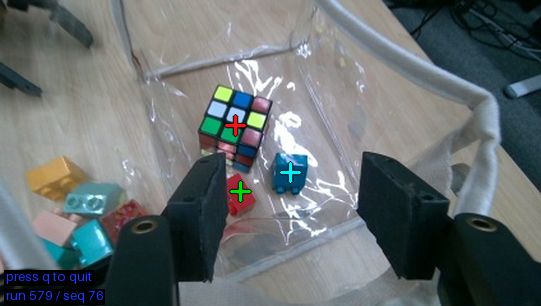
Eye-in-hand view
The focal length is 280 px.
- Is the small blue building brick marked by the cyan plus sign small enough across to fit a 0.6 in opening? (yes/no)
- No
